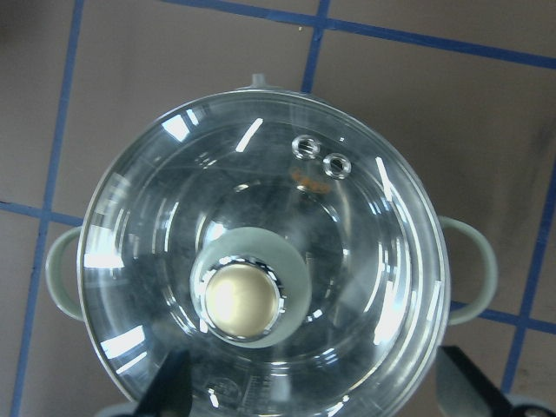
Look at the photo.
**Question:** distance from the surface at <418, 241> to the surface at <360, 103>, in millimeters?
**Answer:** Roughly 175 mm in a straight line.

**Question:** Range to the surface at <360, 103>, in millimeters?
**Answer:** Depth: 385 mm.

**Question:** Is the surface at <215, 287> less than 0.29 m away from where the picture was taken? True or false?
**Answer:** true

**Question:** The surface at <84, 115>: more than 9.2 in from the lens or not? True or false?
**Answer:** true

